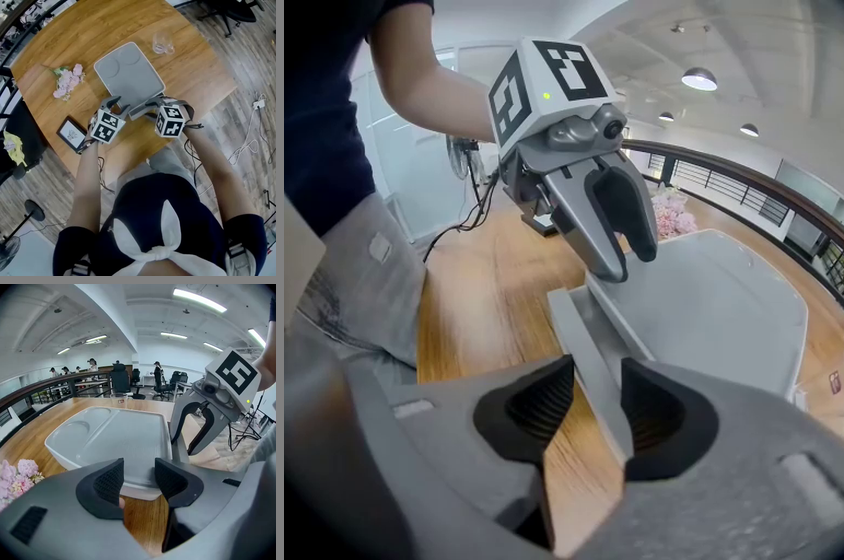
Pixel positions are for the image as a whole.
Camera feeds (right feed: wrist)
Q: distance from camera to the box located at (723,306)? Roughly is fine. Answer in a sentence.
A: The camera is 108 millimeters from the box located at (723,306).
Q: Tell me the distance from the viewpoint to point (526,229). Roughly is fine. Answer in a sentence.
A: That's 375 millimeters.
Q: How far away from the viewer does point (510,226) sit? Roughly is fine. Answer in a sentence.
A: It's roughly 388 millimeters from the lens.
Q: Is point (575,414) in excess of 300 millimeters from the lens? (yes/no)
A: no
Q: quick q: point (728,228) under 900 millimeters from the cam? (yes/no)
A: yes
Q: How far away from the viewer does point (675,211) sit? Roughly is fine. Tell me briefly.
A: Looks like 301 millimeters.
Q: How far does point (588,177) lie from the point of view of this shot? Roughly is fine. Answer in a sentence.
A: It's roughly 112 millimeters from the lens.
